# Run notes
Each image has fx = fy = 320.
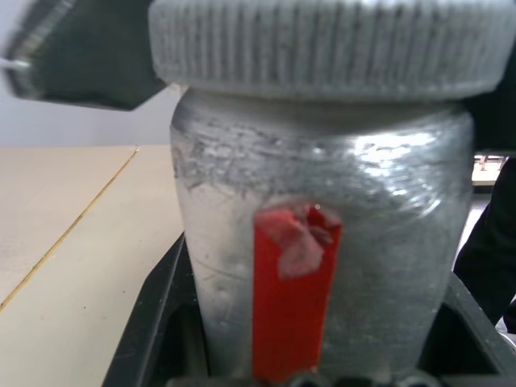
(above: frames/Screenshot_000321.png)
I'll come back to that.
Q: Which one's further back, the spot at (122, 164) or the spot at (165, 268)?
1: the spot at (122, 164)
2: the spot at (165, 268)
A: 1: the spot at (122, 164)
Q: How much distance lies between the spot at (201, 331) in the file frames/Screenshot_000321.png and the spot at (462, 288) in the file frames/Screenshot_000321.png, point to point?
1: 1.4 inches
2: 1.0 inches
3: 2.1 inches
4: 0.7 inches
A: 3: 2.1 inches
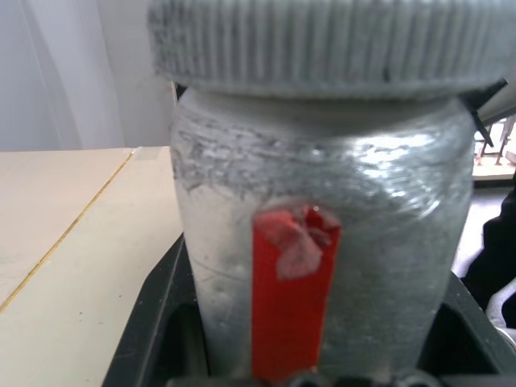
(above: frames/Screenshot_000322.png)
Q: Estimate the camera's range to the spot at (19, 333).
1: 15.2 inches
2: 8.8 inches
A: 2: 8.8 inches
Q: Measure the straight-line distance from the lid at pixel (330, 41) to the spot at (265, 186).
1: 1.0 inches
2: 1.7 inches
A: 1: 1.0 inches
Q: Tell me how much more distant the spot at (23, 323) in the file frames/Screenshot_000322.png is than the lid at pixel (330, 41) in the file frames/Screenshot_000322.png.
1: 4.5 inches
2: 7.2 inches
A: 2: 7.2 inches
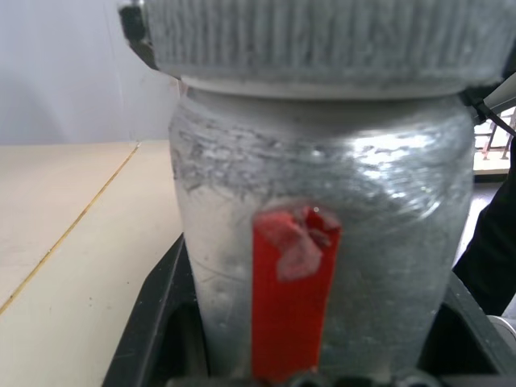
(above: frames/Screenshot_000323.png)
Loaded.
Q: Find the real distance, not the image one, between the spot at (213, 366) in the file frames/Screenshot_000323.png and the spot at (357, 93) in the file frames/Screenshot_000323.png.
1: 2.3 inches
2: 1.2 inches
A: 1: 2.3 inches
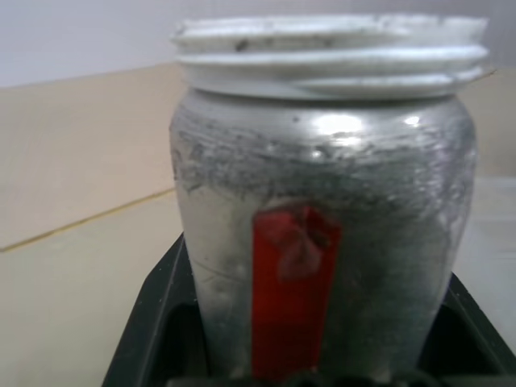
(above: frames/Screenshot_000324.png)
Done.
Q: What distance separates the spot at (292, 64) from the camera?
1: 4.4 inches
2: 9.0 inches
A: 1: 4.4 inches
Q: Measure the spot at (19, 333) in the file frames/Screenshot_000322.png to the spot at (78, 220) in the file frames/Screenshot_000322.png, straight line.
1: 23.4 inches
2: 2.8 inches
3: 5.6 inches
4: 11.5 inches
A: 3: 5.6 inches
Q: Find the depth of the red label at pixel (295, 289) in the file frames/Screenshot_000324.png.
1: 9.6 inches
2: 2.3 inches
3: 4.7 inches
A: 2: 2.3 inches
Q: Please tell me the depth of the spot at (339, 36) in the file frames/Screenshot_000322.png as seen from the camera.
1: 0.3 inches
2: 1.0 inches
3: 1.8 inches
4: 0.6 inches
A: 3: 1.8 inches
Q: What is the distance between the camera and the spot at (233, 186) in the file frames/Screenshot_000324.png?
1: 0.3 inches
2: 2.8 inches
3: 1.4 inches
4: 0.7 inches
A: 2: 2.8 inches
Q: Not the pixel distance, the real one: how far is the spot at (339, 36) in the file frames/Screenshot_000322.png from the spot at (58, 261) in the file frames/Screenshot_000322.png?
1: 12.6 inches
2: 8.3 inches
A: 1: 12.6 inches
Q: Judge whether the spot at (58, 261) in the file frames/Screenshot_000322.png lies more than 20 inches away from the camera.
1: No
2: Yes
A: 1: No
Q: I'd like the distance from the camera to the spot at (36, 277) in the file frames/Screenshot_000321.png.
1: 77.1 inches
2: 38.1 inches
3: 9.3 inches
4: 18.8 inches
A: 3: 9.3 inches
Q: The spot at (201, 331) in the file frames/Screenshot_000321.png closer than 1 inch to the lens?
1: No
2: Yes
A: 1: No
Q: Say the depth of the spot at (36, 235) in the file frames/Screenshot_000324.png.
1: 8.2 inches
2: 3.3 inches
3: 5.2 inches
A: 1: 8.2 inches
